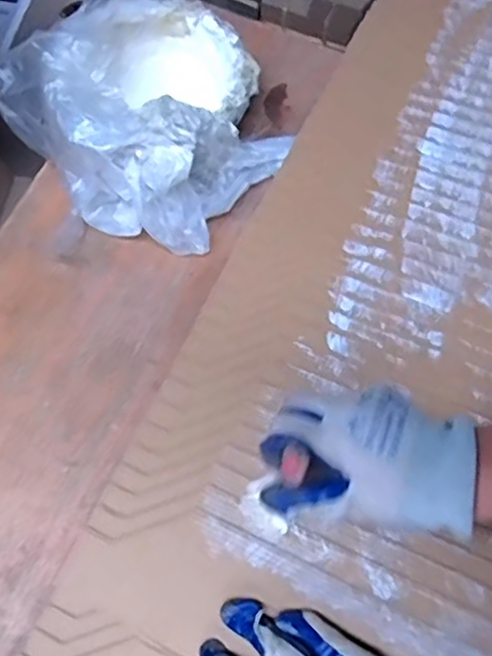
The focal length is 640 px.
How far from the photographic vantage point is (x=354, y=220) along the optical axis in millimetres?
613

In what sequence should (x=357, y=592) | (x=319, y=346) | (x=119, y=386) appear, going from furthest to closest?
(x=119, y=386)
(x=319, y=346)
(x=357, y=592)

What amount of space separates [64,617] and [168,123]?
1.377ft

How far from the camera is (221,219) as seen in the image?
0.67m

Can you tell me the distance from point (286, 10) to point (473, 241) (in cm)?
83.3

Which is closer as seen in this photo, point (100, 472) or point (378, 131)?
point (100, 472)

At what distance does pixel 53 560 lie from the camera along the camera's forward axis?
0.56 m

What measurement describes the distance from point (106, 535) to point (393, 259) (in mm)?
347

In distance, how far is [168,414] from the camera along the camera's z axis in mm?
536

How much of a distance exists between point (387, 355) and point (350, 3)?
3.079ft

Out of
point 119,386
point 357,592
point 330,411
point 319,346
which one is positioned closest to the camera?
point 330,411

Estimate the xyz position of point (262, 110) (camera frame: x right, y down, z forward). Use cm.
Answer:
(1.8, -24.0, 71.0)

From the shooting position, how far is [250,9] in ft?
4.17

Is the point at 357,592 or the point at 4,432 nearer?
the point at 357,592

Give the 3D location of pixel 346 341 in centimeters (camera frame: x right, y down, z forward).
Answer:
(8.7, 1.2, 55.4)

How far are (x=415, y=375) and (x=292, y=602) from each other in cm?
20.7

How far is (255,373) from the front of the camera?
54.4 cm

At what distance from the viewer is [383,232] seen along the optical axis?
23.84 inches

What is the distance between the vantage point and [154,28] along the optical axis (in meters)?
0.69

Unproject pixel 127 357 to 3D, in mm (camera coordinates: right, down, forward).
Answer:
(-116, 29, 621)

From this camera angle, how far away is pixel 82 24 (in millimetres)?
620

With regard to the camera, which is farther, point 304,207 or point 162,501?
point 304,207

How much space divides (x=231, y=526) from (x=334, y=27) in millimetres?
1062
